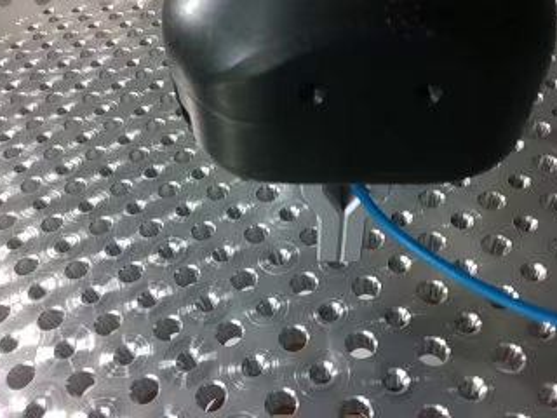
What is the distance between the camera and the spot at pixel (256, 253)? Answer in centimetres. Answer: 18.2 cm
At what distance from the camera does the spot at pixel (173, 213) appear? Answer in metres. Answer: 0.202 m
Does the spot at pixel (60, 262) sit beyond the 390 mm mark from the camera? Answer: No
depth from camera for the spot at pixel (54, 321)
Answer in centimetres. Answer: 17.6 cm
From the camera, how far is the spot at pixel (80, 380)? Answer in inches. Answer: 6.4 in
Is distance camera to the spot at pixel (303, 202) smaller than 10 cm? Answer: No
